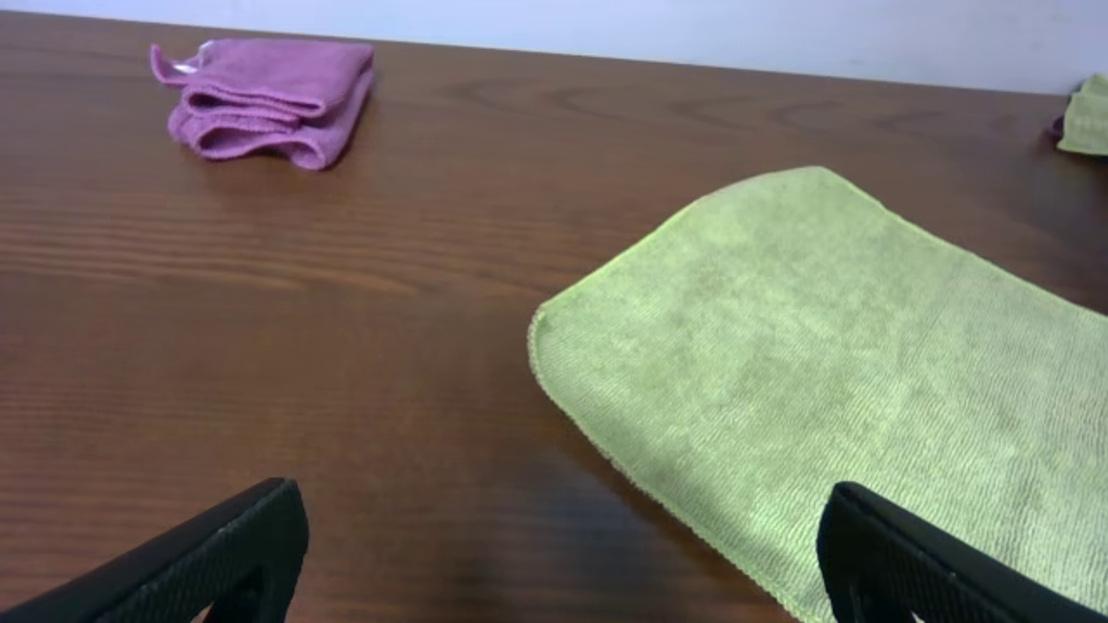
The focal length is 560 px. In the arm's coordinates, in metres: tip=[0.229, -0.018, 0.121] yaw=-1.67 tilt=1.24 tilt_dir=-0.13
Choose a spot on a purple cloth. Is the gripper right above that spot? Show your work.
Purple cloth: at (274, 92)
Spot straight below the gripper: below the image
Offset right in the image ~ -0.179 m
Offset up in the image ~ 0.316 m
Image right, in the arm's axes = (cos(yaw), sin(yaw)) = (cos(-1.67), sin(-1.67)) = (-0.099, -0.995)
Image up, in the arm's axes = (-sin(yaw), cos(yaw)) = (0.995, -0.099)
Move = offset right * image right + offset up * image up = -0.179 * (-0.099, -0.995) + 0.316 * (0.995, -0.099) = (0.332, 0.147) m
Target = tip + move = (0.229, -0.018) + (0.332, 0.147) = (0.561, 0.129) m
Length of the move = sqrt(0.332**2 + 0.147**2) = 0.363 m
Lined up (within 0.02 m)? 0.363 >= 0.02, so no
